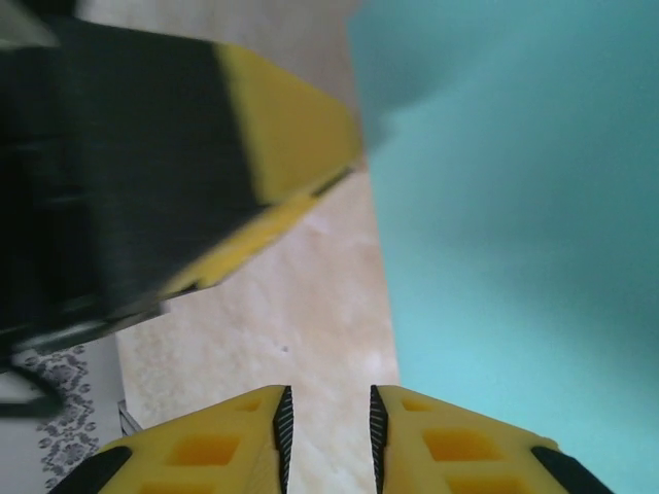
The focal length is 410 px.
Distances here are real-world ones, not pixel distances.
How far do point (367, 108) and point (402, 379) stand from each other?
0.360ft

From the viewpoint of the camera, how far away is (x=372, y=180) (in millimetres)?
163

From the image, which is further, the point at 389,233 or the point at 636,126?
the point at 389,233

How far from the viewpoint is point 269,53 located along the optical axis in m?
0.206

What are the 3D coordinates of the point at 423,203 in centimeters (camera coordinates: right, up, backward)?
(3.4, 1.7, -14.6)

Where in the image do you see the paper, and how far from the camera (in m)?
(515, 237), 0.122 m

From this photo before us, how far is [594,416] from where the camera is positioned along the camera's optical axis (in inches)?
4.38

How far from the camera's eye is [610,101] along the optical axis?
10.0 centimetres

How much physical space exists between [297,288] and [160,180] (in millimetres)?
140

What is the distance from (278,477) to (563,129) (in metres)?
0.112

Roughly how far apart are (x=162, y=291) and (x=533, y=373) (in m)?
0.109

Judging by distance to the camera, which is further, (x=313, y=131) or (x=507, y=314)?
(x=507, y=314)

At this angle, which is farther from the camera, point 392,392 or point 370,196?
point 370,196

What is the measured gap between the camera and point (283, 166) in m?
0.086

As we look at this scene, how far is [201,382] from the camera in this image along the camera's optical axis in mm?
339

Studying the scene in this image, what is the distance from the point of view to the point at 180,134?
0.262 ft

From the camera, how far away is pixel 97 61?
7.7cm

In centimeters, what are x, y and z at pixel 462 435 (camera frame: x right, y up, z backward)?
(2.3, -3.2, -7.0)
